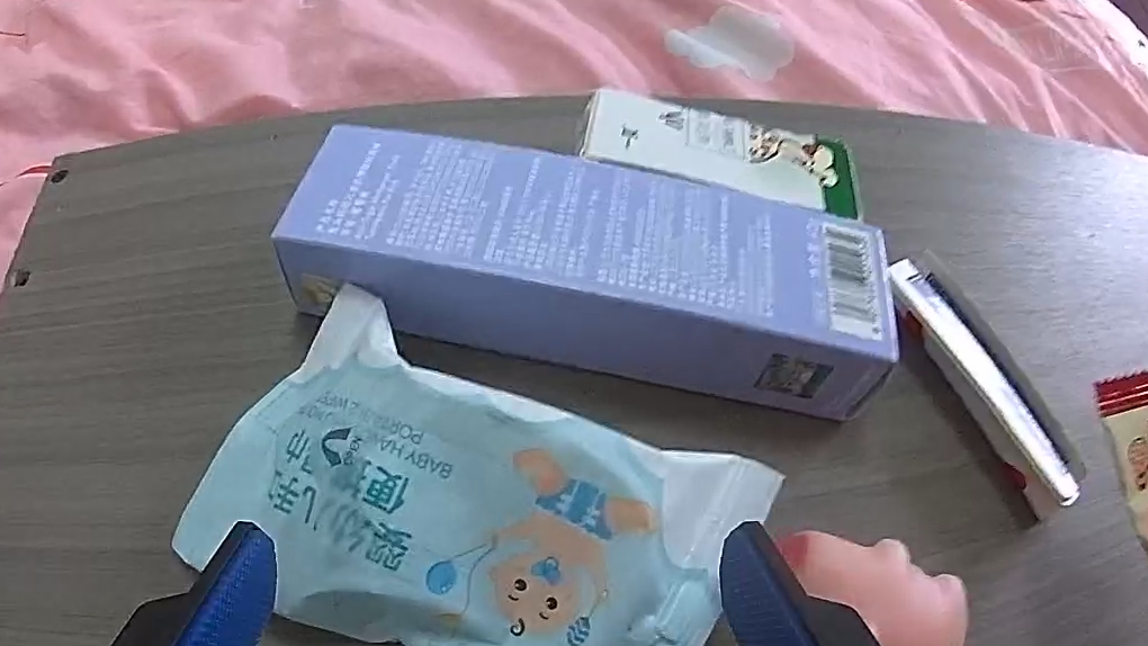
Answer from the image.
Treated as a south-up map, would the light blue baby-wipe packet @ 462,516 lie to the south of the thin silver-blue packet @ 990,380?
No
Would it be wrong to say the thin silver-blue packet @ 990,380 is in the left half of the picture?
Yes
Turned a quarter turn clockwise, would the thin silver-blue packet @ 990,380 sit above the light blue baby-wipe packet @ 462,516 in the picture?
No
